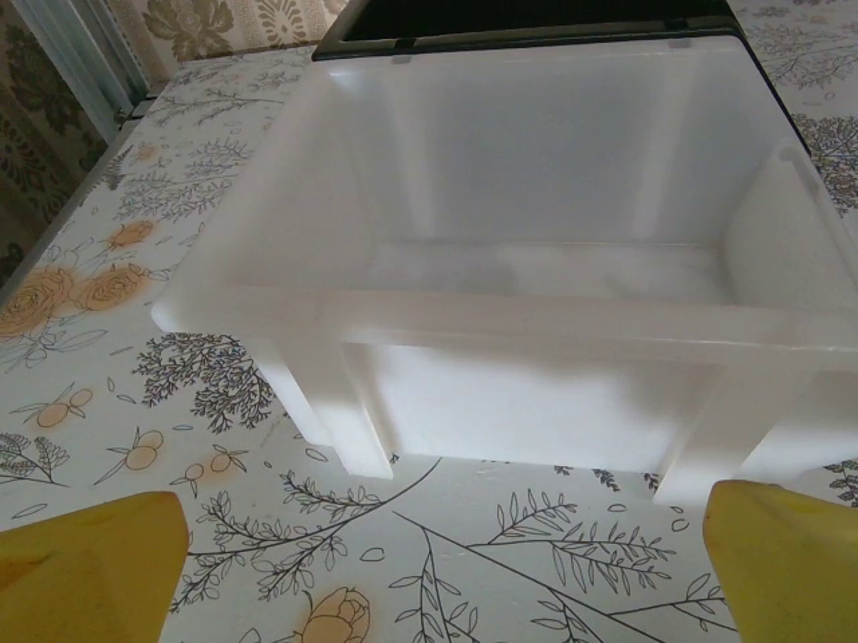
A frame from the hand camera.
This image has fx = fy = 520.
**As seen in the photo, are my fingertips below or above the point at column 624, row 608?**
Above

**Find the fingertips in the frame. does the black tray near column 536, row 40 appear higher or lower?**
Higher

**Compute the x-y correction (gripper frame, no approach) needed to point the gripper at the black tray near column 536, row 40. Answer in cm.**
Right: 3.2 cm, then up: 8.1 cm

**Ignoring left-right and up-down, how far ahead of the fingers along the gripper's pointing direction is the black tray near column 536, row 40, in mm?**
Roughly 128 mm

